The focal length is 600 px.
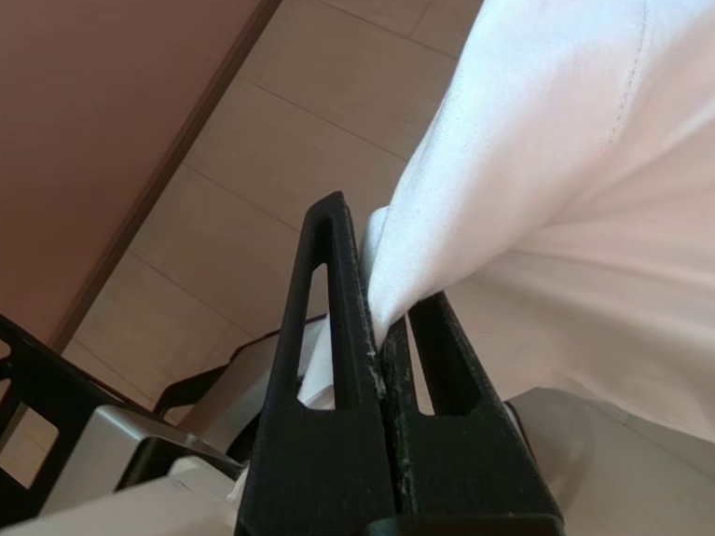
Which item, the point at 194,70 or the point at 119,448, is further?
the point at 194,70

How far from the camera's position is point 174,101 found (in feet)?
3.342

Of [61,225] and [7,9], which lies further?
[61,225]

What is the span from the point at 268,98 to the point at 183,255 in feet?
1.128

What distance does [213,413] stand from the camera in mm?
842

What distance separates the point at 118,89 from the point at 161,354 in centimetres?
50.0

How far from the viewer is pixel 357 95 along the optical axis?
1.093 m

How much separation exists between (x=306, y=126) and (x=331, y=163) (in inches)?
3.57

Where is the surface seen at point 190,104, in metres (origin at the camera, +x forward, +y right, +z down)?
(1.058, -0.300, -0.293)

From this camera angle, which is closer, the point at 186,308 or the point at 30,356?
the point at 30,356

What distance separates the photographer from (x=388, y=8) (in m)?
1.099

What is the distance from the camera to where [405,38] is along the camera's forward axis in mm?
1082

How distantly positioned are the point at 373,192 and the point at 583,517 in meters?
0.600

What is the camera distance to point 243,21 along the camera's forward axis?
1063 mm

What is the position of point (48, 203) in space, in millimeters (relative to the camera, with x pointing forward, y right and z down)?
(900, -480, -100)

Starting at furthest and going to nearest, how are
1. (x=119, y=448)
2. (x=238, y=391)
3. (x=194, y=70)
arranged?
(x=194, y=70) → (x=238, y=391) → (x=119, y=448)

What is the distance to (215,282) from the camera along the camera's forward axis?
111.7 cm

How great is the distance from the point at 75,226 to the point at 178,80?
300 mm

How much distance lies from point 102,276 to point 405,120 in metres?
0.650

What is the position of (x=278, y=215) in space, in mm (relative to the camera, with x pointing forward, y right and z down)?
(1095, -146, -95)

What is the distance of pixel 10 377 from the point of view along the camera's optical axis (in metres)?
0.552

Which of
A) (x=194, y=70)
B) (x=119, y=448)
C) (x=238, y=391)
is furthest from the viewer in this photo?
(x=194, y=70)

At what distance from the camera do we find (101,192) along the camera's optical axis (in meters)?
0.985
